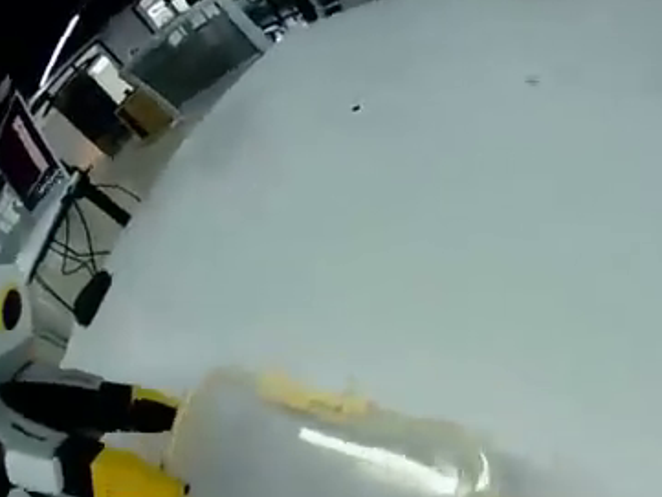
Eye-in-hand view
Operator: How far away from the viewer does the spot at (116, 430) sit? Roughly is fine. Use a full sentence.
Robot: From the viewpoint of this photo, the spot at (116, 430) is 8 in away.
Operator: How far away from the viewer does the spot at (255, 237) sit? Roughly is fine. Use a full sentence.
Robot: From the viewpoint of this photo, the spot at (255, 237) is 16 in away.
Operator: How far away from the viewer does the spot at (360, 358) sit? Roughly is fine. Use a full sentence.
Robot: From the viewpoint of this photo, the spot at (360, 358) is 10 in away.
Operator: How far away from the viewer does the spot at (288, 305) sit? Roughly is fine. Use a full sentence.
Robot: From the viewpoint of this photo, the spot at (288, 305) is 12 in away.
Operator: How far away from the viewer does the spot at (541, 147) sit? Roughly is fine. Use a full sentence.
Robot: From the viewpoint of this photo, the spot at (541, 147) is 11 in away.
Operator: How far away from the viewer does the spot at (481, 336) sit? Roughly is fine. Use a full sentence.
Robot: From the viewpoint of this photo, the spot at (481, 336) is 8 in away.
